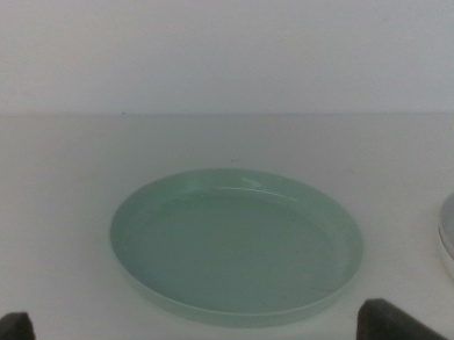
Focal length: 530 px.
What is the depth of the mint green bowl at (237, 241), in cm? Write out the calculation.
Physical span: about 18.5 cm
Opposite edges: (113, 216), (353, 273)
Span in pixels = sqrt((353 - 113)^2 + (273 - 216)^2) = 247 px
Depth = focal length * physical span / span in pixels = 530 * 18.5 / 247 = 39.7 cm
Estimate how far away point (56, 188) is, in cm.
48.3
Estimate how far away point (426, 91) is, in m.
0.637
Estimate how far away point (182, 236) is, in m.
0.417
